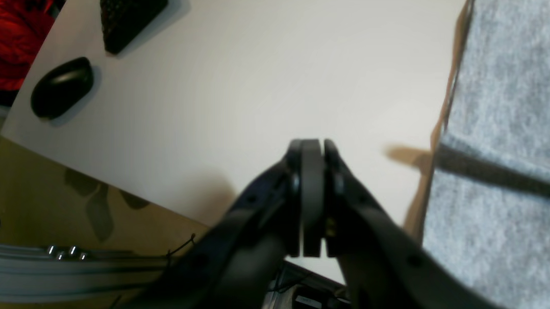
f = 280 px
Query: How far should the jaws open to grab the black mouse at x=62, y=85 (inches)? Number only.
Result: 2.5
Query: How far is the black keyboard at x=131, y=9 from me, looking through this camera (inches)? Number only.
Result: 14.8
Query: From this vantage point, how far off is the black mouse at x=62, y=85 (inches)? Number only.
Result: 16.1
